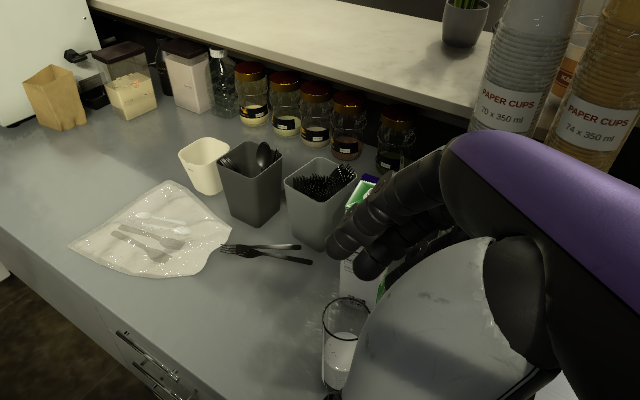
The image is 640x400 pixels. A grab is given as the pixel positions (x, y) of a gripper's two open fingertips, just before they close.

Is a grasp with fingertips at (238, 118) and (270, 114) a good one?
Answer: Yes

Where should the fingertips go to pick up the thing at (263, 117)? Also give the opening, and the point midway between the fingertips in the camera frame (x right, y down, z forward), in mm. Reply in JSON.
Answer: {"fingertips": [[238, 117], [270, 116]], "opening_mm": 89, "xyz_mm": [-181, -229, 1160]}

